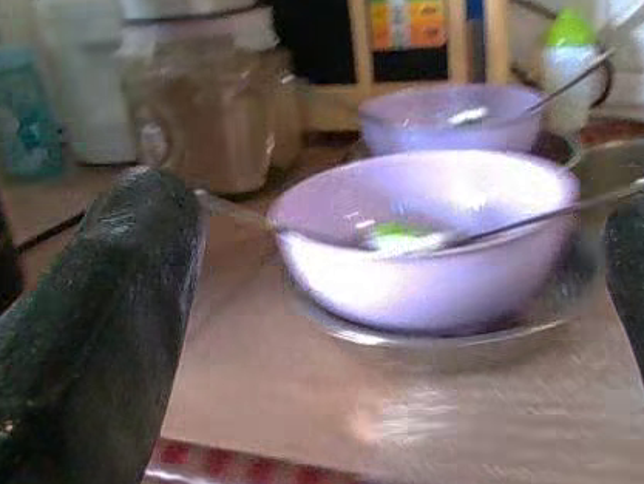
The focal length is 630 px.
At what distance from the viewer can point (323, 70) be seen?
584 millimetres

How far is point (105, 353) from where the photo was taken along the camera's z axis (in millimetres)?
67

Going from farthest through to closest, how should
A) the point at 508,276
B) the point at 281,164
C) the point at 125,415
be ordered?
1. the point at 281,164
2. the point at 508,276
3. the point at 125,415

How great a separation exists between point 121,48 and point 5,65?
0.191 meters

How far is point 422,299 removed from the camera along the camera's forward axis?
27.9 cm

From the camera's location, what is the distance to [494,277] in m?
0.276

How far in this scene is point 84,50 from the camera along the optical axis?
0.609 meters

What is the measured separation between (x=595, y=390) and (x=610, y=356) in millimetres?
25

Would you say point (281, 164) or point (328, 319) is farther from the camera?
point (281, 164)

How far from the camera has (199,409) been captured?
0.980ft

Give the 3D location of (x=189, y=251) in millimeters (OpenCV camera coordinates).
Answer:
(-19, 1, 93)

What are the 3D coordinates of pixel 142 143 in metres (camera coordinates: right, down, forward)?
(-0.148, -0.083, 0.524)

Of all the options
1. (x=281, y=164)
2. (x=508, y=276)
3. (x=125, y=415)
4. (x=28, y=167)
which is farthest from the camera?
(x=28, y=167)

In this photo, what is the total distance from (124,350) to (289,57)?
49.6 cm

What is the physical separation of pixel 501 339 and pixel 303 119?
1.244 ft

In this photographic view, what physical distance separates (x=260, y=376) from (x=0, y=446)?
0.849 feet

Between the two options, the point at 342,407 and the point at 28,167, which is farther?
the point at 28,167

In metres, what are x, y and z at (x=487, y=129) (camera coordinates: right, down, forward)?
(0.115, -0.078, 0.423)

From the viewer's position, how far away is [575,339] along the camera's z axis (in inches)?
11.59

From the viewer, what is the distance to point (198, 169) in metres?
0.515

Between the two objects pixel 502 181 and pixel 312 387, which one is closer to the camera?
pixel 312 387

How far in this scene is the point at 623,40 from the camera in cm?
62.6

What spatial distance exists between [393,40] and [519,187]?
0.265 metres
